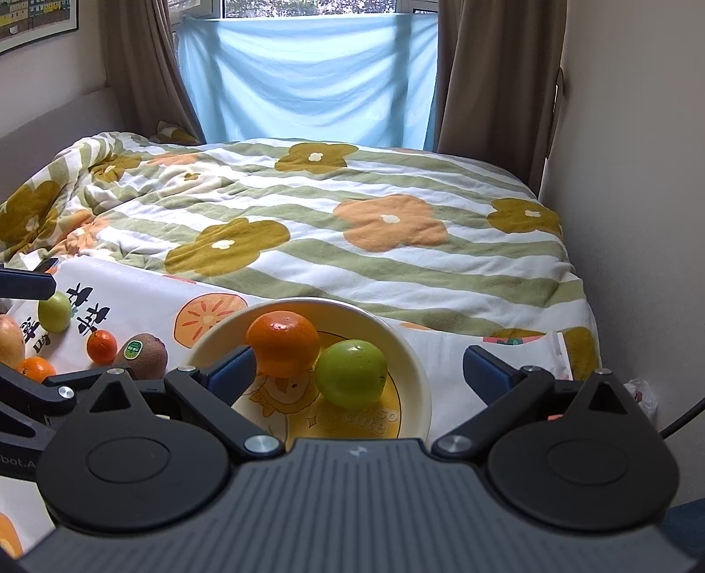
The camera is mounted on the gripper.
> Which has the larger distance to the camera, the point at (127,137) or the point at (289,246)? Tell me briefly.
The point at (127,137) is further.
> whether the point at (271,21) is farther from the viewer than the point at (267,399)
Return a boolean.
True
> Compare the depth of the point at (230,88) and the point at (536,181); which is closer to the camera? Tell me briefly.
The point at (536,181) sits closer.
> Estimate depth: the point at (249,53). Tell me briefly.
Its depth is about 1.27 m.
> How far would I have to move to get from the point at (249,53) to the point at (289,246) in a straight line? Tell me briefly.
I'd say 1.20 m.
